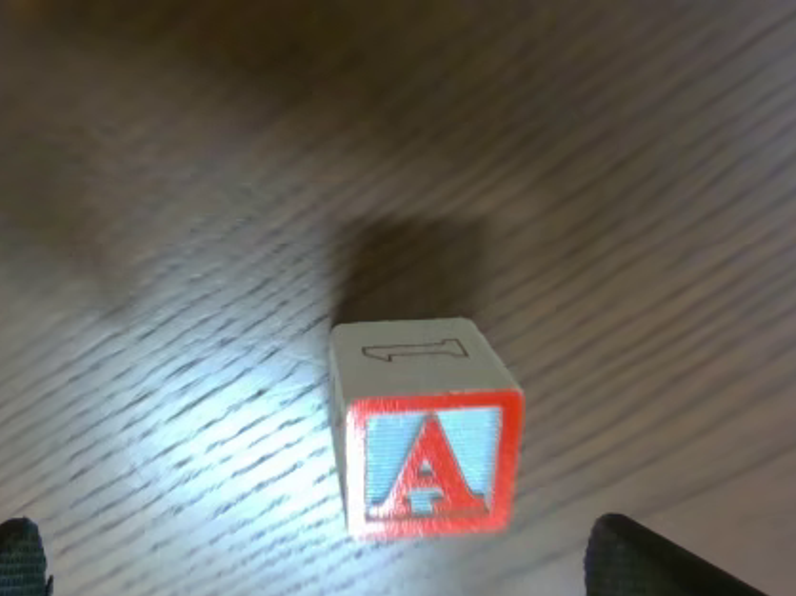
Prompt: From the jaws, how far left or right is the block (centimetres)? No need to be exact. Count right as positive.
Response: 2

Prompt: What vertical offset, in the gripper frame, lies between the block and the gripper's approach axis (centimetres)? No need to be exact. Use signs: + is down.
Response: -2

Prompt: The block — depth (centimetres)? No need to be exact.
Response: 10

